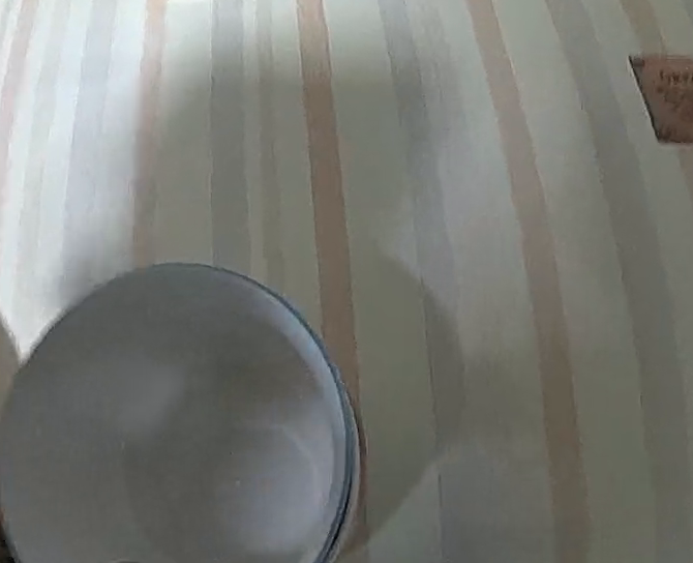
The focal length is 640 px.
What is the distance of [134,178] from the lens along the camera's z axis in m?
0.29

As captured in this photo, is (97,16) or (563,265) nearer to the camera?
(563,265)

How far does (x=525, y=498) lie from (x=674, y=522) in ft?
0.20

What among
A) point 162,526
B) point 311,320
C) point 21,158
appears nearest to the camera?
point 162,526

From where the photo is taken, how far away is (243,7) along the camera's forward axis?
1.015 feet

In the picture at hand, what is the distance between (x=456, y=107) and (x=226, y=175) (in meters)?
0.11

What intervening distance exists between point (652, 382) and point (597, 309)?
0.04 metres

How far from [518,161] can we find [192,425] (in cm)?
17.2

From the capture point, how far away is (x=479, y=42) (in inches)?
10.95

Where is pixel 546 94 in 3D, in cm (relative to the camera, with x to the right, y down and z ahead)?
(8.9, -8.6, 26.8)

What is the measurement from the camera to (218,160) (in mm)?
284

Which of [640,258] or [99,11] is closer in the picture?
[640,258]

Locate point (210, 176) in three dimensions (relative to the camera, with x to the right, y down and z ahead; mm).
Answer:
(-60, -49, 283)

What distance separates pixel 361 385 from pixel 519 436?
64 mm

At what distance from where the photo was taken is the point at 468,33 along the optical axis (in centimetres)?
28.0

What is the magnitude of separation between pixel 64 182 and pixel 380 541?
0.23 metres

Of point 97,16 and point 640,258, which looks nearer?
point 640,258

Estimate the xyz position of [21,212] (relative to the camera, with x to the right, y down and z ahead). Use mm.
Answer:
(-167, -42, 301)

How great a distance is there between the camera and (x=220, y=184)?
11.05 inches

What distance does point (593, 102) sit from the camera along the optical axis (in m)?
0.26

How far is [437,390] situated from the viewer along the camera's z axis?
0.789ft

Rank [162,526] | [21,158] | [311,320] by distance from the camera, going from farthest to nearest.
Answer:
[21,158], [311,320], [162,526]

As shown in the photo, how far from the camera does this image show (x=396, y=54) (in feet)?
0.93
